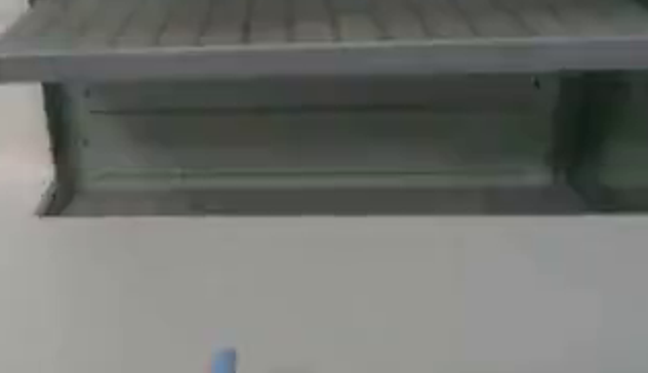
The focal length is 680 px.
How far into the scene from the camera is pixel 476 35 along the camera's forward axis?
0.881 meters

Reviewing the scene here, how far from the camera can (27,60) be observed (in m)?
0.828

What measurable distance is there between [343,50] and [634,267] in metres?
0.572

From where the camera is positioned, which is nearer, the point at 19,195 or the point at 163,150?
the point at 19,195

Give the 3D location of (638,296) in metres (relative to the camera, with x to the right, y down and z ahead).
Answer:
(0.130, 0.047, 0.305)

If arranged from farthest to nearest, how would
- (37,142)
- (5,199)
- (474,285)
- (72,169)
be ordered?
(72,169) > (37,142) > (5,199) > (474,285)

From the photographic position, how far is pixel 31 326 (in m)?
0.267

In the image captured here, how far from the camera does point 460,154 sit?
1.296 m

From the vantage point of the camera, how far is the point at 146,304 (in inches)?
11.25

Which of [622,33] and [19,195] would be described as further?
[19,195]

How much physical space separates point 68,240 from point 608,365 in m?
0.245

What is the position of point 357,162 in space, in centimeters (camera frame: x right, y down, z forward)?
(5.6, -4.1, 129.2)

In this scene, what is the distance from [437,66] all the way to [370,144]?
428 mm

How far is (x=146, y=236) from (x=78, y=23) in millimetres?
716

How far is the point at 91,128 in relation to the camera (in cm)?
125.0

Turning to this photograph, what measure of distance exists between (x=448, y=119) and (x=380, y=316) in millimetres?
1012

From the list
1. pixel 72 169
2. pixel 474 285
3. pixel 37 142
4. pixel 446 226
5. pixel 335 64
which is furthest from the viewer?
pixel 72 169

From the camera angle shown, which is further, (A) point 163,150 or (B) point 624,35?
(A) point 163,150

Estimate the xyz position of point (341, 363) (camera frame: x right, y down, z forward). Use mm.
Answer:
(6, 67, 258)

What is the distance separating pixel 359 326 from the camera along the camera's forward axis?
278mm

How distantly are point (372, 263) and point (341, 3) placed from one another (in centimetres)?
76.2

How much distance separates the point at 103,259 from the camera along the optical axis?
1.032 ft

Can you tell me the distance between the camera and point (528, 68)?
865 millimetres
